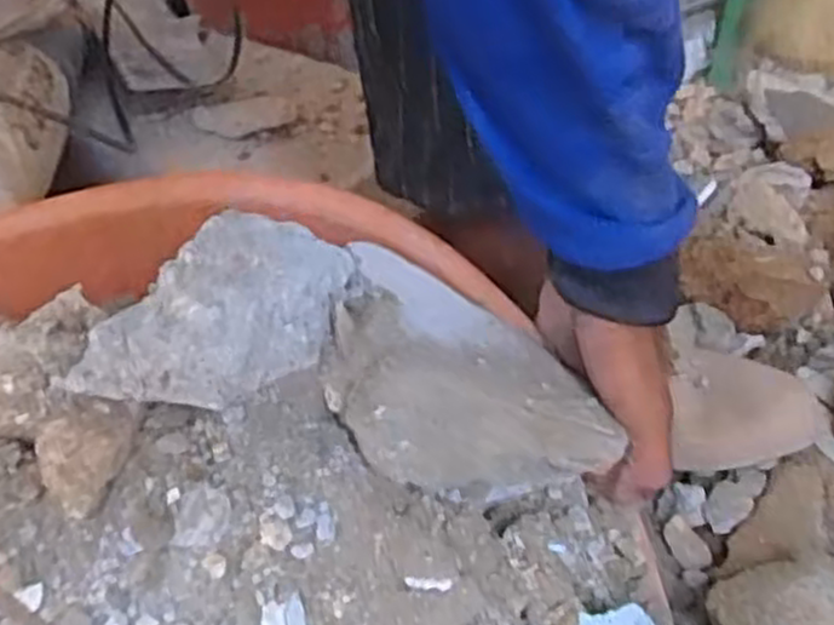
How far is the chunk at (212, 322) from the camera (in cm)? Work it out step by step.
Opposite edges: (116, 400), (305, 227)
True size ≈ 10.3 cm
Apparent size = √((305 - 116)² + (400 - 227)²) = 256 px
Focal length ≈ 920 px
Distance = focal length × true size / apparent size = 920 × 10.3 / 256 = 37.0 cm
